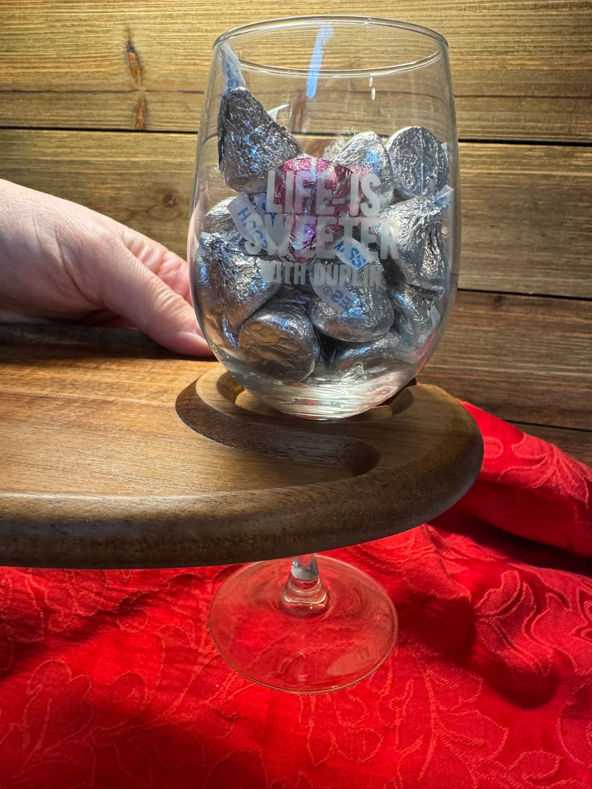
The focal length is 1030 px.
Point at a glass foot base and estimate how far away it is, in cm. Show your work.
Position in the image: (303, 626)
Endpoints: (210, 621), (396, 630)
Apparent size = √((396 - 210)² + (630 - 621)²) = 186 px
Real size ≈ 6.4 cm
Depth = focal length · real size / apparent size = 1030 · 6.4 / 186 = 35.4 cm
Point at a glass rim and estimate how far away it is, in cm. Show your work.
Position in the image: (342, 21)
Endpoints: (218, 38), (446, 45)
Apparent size = √((446 - 218)² + (45 - 38)²) = 228 px
Real size ≈ 6.3 cm
Depth = focal length · real size / apparent size = 1030 · 6.3 / 228 = 28.5 cm
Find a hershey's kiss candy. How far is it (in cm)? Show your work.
Position in the image: (250, 142)
Endpoints: (238, 87), (260, 191)
Apparent size = √((260 - 238)² + (191 - 87)²) = 106 px
Real size ≈ 2.9 cm
Depth = focal length · real size / apparent size = 1030 · 2.9 / 106 = 28.2 cm
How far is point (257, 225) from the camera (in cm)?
28.0
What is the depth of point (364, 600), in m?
0.368
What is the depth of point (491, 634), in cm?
35.6
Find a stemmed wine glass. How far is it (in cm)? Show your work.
Position in the image: (320, 281)
Endpoints: (301, 688), (339, 16)
Apparent size = √((339 - 301)² + (688 - 16)²) = 673 px
Real size ≈ 19.0 cm
Depth = focal length · real size / apparent size = 1030 · 19.0 / 673 = 29.1 cm
